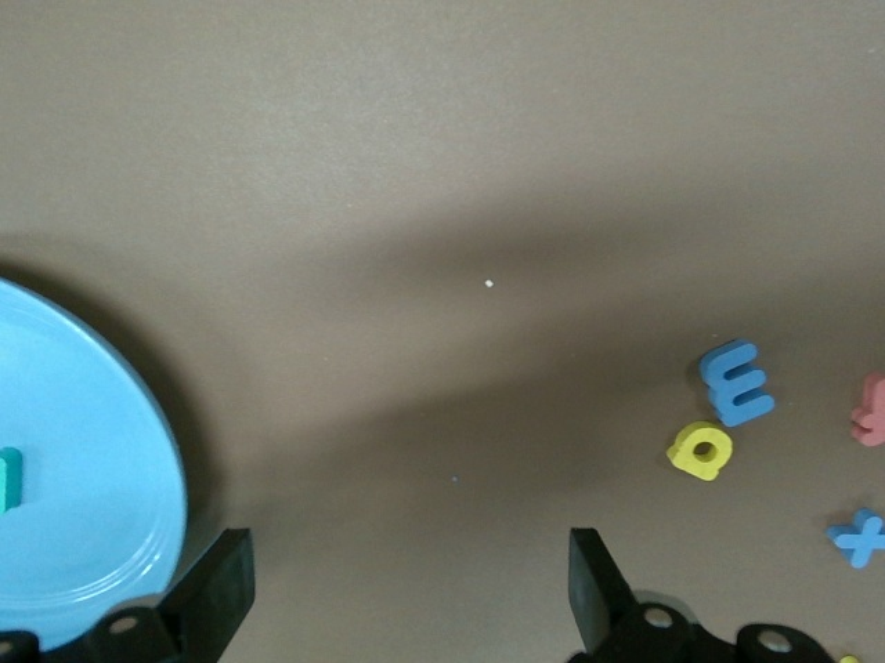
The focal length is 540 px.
**Question:** if the hand moves 10 centimeters straight ahead, does it still fall short of the blue plate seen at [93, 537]
Return a boolean.
**Answer:** False

**Question:** Sideways move to line up with the blue plate, please. A rough figure will do.
**Answer:** Left by 16 centimeters

